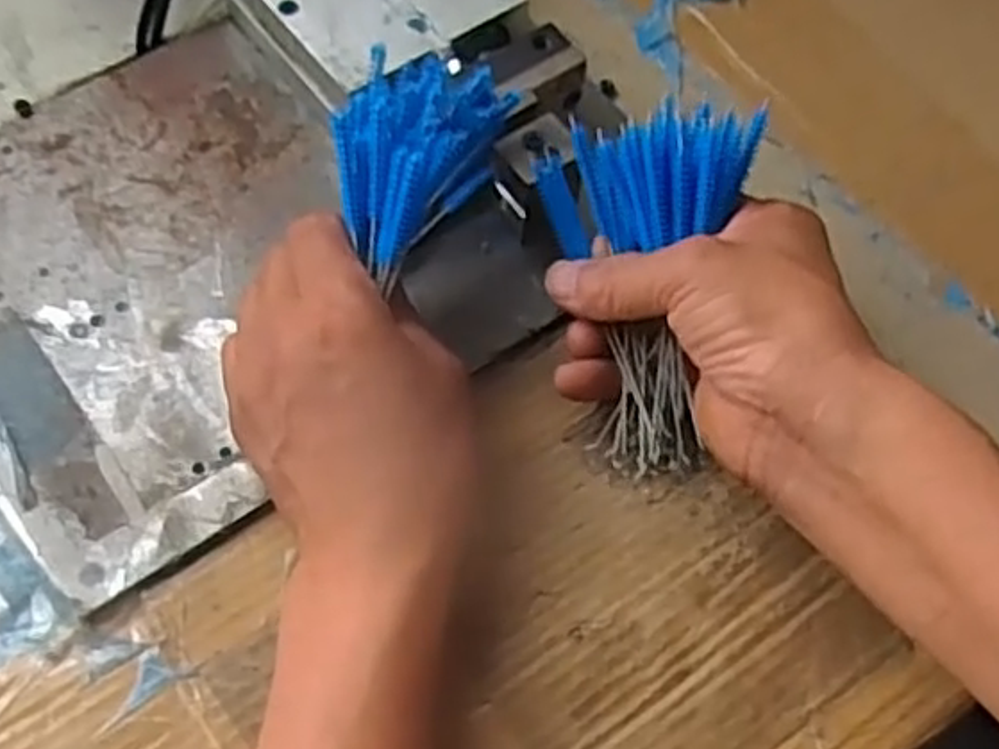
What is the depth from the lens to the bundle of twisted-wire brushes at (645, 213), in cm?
40.6
